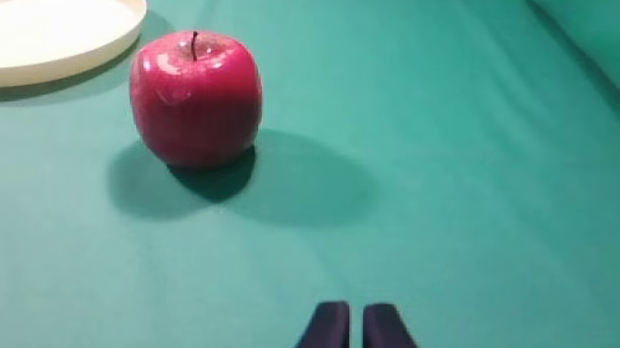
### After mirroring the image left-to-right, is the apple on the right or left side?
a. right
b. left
a.

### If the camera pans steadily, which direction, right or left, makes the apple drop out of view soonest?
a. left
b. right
b.

